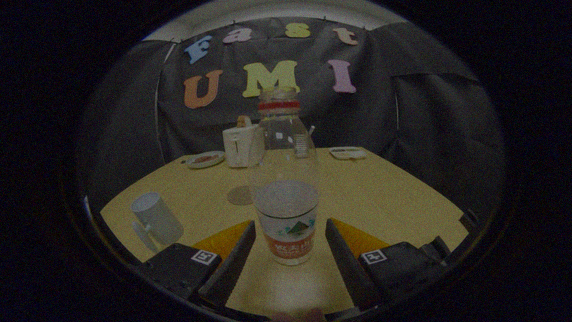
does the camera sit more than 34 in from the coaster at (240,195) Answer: No.
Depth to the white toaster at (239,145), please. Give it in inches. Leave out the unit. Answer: 19.6
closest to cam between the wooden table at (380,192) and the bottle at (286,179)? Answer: bottle
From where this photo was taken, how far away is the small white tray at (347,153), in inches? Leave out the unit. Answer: 22.6
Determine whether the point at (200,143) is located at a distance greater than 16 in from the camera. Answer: Yes.
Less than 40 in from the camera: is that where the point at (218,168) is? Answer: Yes.
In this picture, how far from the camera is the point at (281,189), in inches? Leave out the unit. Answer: 4.4
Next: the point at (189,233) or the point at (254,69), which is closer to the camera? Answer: point at (189,233)
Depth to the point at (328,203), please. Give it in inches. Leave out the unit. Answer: 11.9
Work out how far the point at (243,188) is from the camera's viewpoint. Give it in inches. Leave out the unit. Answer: 15.0
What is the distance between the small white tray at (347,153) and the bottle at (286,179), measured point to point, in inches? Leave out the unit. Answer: 20.7
